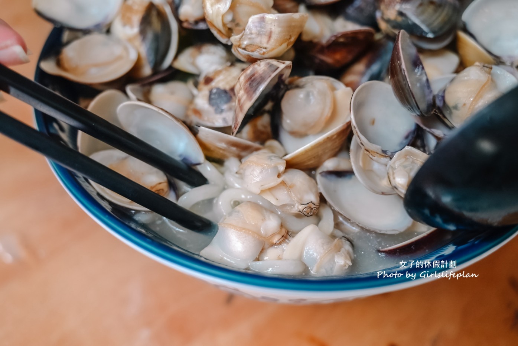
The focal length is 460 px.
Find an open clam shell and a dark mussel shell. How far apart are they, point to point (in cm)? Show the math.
Open clam shell: at (92, 59), depth ≈ 19.4 cm
Dark mussel shell: at (410, 78), depth ≈ 15.6 cm
Gap across the image ≈ 12.4 cm
Depth gap = 19.4 − 15.6 = 3.8 cm
Total distance = √(gap across the image² + depth gap²) = √(12.4² + 3.8²) = 13.0 cm
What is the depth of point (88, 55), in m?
0.20
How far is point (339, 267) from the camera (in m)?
0.15
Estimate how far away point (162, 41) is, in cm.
19.4
